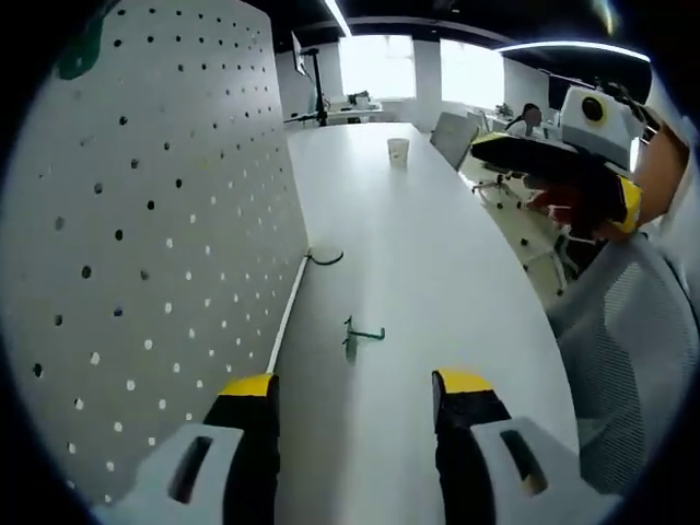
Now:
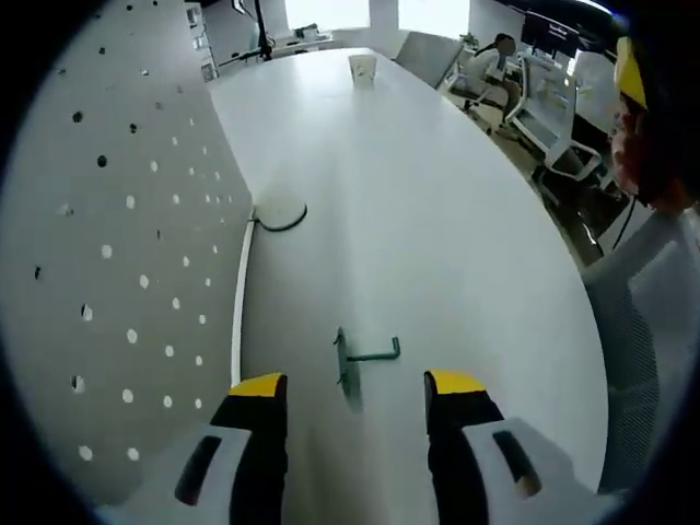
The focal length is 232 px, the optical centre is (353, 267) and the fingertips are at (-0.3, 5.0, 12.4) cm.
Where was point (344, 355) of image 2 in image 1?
[349, 330]
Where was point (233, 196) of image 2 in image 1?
[294, 230]
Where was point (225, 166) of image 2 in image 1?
[291, 204]
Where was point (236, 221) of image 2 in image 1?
[298, 252]
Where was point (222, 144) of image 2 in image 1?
[291, 184]
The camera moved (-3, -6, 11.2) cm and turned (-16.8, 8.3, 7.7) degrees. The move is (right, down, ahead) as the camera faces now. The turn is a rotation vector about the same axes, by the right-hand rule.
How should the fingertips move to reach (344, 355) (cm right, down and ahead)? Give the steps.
Same point in image 1: (349, 330)
Lens distortion: small
With the camera's turn undone = (349, 330) rotated by (16.8, -8.3, -7.7) degrees = (319, 263)
Shift in y = 263 - 355 = -92 px
Pixels from centre = 263 - 267 = -4 px
Depth = (focal length * move down - pixels from centre * move ahead) / shift = (232 * (-6) - (-4) * 11.2) / (-92) = (-1392 - (-44.8)) / (-92) = -1347.2 / (-92) = 14.6 cm
Right of the camera ≈ -0.6 cm
Down from the camera ≈ 5.9 cm
Offset = (right, down, depth) - fingertips = (-0.6, 5.9, 14.6) - (-0.3, 5.0, 12.4) = (-0.3, 0.9, 2.2) cm
Would the fingertips close on that exact spot? no
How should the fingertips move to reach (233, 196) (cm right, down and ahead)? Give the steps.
Same point in image 1: (294, 230)
Lens distortion: too large to triangulate
Depth ≈ 17.6 cm
Right of the camera ≈ -10.5 cm
Down from the camera ≈ -6.2 cm
Offset = (right, down, depth) - fingertips = (-10.5, -6.2, 17.6) - (-0.3, 5.0, 12.4) = (-10.2, -11.2, 5.2) cm
Would the fingertips close on that exact spot? no
